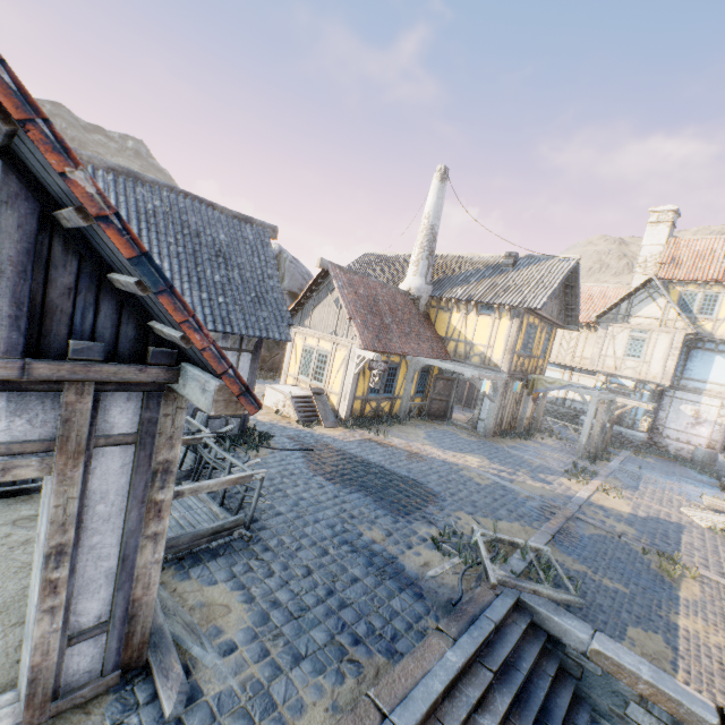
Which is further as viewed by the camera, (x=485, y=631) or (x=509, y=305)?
(x=509, y=305)

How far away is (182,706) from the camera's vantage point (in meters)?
3.29

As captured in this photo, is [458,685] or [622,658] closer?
[458,685]

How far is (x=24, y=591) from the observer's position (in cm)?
414

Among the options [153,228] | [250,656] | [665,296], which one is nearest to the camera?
[250,656]

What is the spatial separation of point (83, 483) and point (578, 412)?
27.8m

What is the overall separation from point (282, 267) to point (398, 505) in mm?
16170

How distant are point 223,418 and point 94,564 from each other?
6656mm

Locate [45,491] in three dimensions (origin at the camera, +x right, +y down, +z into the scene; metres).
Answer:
(-2.47, 1.00, 2.82)

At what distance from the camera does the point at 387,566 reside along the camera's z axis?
19.4ft

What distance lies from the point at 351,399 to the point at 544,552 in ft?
25.4

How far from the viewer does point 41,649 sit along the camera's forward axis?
2.87m

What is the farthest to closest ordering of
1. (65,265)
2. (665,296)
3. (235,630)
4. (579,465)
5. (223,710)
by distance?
(665,296) > (579,465) > (235,630) > (223,710) > (65,265)

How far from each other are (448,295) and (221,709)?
1645 cm

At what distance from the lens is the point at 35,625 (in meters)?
2.80

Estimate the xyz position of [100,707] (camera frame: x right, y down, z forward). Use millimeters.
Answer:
(-2314, 3044, 3199)

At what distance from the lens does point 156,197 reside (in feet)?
27.8

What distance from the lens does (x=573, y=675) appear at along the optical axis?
17.8 ft

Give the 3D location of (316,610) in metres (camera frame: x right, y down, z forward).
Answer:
(-0.60, 3.25, 4.75)

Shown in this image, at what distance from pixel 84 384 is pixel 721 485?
2309cm

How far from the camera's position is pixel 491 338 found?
16.5 meters

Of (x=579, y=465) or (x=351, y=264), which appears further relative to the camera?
(x=351, y=264)

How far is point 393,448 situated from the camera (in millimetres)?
12008
